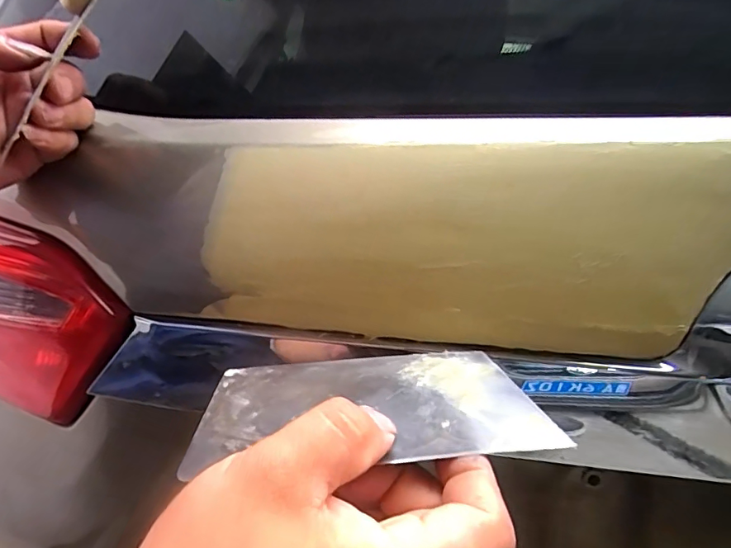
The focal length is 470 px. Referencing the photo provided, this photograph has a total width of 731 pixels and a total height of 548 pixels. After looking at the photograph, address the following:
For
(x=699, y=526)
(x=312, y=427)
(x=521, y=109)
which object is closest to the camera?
(x=312, y=427)

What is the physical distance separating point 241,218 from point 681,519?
0.325 m

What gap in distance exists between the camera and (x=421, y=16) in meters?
0.695

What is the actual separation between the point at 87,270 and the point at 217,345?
0.314ft

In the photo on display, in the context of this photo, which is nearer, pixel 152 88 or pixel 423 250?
pixel 423 250

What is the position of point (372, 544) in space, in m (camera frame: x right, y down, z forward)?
(0.002, 0.073, 0.126)

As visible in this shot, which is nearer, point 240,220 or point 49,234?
point 240,220

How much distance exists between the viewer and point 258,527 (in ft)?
0.409

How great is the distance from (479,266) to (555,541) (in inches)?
8.05

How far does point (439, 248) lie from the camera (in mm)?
234

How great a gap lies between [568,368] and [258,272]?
0.168 metres

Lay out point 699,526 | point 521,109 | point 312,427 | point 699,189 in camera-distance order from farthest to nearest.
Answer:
point 699,526, point 521,109, point 699,189, point 312,427

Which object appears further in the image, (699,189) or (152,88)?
(152,88)

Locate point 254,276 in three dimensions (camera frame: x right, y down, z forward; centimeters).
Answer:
(-6.0, 0.2, 25.7)

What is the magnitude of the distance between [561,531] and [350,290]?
0.709ft

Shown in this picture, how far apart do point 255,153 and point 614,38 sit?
0.202 meters

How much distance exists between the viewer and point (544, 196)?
22.8 centimetres

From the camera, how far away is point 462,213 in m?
0.234

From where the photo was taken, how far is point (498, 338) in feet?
0.780

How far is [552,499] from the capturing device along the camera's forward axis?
301 millimetres

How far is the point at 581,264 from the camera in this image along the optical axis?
0.225m

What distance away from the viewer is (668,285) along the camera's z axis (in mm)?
220

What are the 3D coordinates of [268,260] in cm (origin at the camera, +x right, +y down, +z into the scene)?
(-5.3, -0.7, 25.4)
